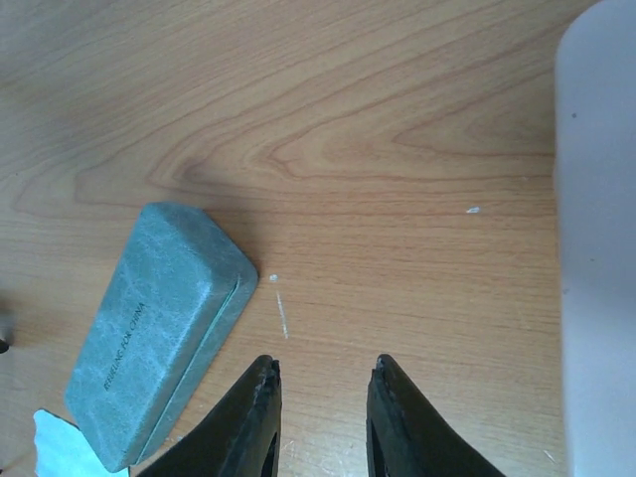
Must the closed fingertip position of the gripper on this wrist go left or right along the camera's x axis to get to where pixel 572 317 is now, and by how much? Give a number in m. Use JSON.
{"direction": "right", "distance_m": 0.070}

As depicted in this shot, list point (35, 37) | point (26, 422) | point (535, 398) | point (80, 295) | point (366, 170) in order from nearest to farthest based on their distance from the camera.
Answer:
point (535, 398)
point (366, 170)
point (80, 295)
point (35, 37)
point (26, 422)

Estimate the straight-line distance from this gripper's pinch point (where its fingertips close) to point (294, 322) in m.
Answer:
0.10

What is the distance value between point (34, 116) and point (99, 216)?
0.13 meters

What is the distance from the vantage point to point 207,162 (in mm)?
224

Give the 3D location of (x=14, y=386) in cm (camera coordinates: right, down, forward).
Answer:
(-28.7, 14.1, 36.4)

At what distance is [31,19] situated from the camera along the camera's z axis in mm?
329

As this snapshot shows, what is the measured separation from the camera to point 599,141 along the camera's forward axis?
0.340ft

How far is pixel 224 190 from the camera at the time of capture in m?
0.22

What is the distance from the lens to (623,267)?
0.10 metres

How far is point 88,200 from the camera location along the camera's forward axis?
29.0 centimetres

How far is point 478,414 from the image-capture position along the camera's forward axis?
15.1cm

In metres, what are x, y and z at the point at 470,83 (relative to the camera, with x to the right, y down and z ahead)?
(0.059, -0.059, 0.149)

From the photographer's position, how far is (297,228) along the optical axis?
0.19m

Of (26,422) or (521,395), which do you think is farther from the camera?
(26,422)

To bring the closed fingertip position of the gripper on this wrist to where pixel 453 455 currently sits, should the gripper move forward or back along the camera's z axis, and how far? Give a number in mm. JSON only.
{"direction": "back", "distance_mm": 41}

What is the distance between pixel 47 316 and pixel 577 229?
38.2cm

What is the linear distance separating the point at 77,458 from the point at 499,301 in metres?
0.34

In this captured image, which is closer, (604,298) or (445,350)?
(604,298)

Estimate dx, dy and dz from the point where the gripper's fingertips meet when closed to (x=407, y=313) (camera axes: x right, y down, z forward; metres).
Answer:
(0.037, 0.000, 0.069)

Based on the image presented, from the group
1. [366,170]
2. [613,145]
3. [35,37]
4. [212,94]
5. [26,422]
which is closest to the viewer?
[613,145]

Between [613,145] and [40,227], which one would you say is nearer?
[613,145]

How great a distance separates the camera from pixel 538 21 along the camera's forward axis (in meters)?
0.14

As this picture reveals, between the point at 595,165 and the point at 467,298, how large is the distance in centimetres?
6.7

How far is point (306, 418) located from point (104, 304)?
130 millimetres

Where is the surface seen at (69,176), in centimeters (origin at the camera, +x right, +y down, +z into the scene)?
(-19.6, -4.8, 30.4)

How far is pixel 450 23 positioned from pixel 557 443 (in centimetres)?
16.3
